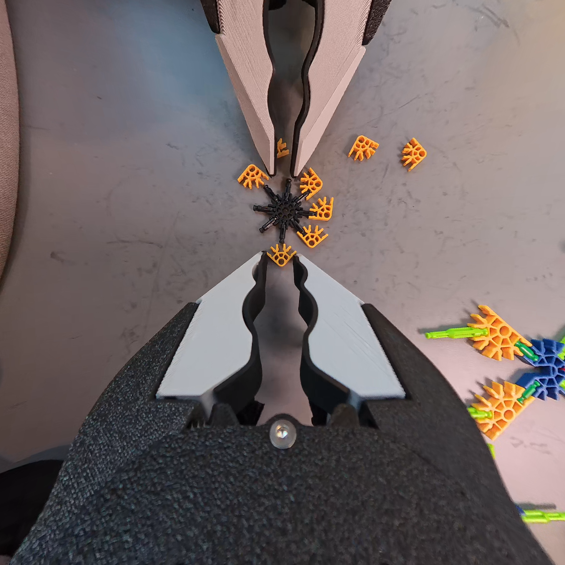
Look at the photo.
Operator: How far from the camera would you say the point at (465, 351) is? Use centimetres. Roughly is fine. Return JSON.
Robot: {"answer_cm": 16}
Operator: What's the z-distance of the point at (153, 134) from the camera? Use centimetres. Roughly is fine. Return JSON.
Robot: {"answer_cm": 16}
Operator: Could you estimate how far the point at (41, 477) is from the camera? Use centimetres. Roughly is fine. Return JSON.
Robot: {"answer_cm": 14}
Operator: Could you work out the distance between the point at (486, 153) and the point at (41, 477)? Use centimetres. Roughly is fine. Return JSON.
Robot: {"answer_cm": 34}
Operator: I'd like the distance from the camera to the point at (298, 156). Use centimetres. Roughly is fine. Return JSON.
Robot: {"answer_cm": 14}
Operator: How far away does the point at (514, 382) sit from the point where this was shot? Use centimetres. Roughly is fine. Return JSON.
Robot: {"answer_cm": 16}
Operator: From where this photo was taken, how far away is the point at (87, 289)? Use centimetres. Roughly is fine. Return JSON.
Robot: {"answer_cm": 16}
